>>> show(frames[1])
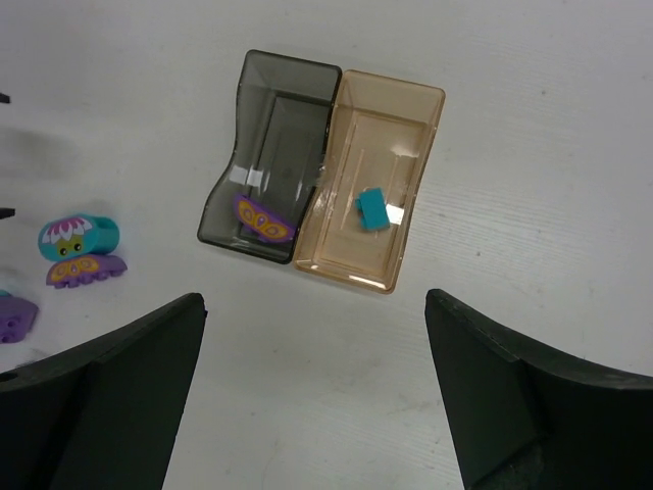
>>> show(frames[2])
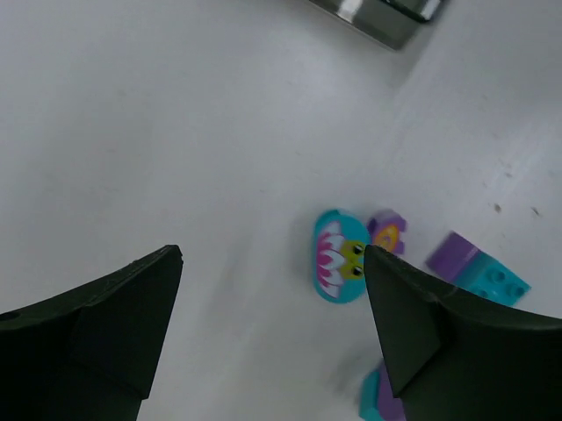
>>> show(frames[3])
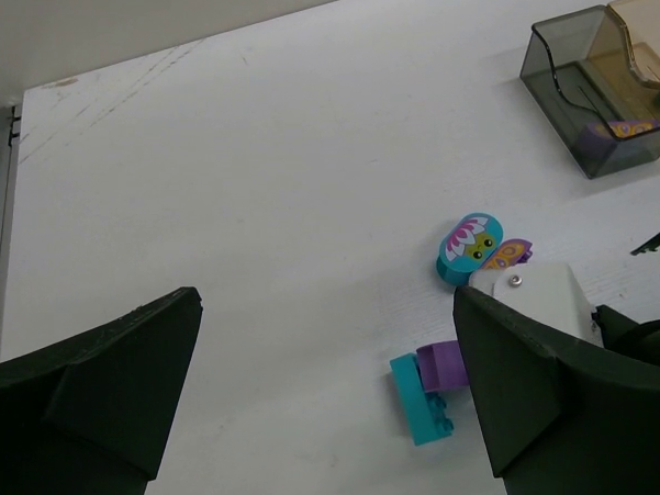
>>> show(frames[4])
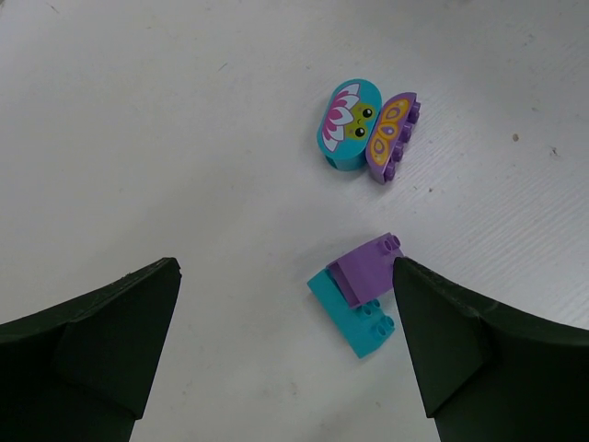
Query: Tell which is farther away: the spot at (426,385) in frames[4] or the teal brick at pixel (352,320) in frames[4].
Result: the teal brick at pixel (352,320) in frames[4]
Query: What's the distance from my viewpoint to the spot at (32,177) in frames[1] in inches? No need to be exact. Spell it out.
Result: sixteen inches
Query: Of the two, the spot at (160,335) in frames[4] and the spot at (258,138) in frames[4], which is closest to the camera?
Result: the spot at (160,335) in frames[4]
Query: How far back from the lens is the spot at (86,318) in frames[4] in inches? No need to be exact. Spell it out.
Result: three inches
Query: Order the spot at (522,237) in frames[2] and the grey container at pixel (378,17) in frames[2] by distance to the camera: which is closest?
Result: the grey container at pixel (378,17) in frames[2]
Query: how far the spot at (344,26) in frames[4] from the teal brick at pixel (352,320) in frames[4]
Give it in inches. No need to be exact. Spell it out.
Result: ten inches
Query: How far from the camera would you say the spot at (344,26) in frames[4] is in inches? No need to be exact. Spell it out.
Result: twelve inches
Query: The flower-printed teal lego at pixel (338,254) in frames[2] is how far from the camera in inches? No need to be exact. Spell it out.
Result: nine inches
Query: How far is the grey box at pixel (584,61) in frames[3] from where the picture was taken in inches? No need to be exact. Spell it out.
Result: nineteen inches
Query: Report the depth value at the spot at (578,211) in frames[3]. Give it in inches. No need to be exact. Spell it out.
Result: sixteen inches
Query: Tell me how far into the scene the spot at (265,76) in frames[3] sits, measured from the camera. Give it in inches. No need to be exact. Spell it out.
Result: twenty-one inches
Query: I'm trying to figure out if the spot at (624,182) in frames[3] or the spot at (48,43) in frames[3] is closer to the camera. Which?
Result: the spot at (624,182) in frames[3]
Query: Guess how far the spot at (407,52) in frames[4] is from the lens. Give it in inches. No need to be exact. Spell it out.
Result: eleven inches
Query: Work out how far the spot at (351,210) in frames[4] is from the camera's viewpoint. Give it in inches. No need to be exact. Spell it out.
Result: eleven inches
